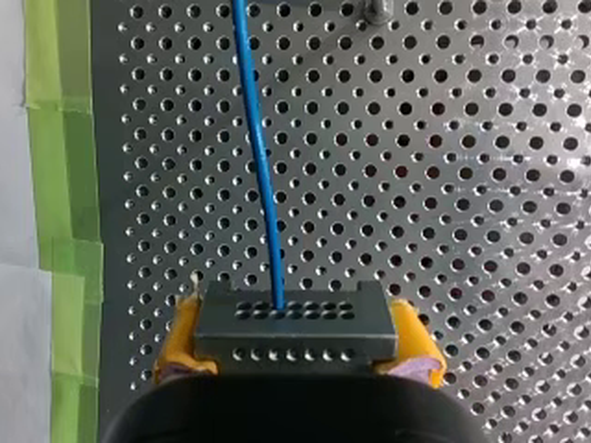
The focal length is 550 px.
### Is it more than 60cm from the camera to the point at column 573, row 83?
no

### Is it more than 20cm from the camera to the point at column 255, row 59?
yes

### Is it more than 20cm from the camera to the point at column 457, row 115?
yes

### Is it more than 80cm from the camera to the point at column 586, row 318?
no

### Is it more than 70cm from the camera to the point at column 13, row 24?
no

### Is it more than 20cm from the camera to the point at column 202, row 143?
yes

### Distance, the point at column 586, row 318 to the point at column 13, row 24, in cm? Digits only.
43.5

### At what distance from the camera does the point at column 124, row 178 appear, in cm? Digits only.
39.7

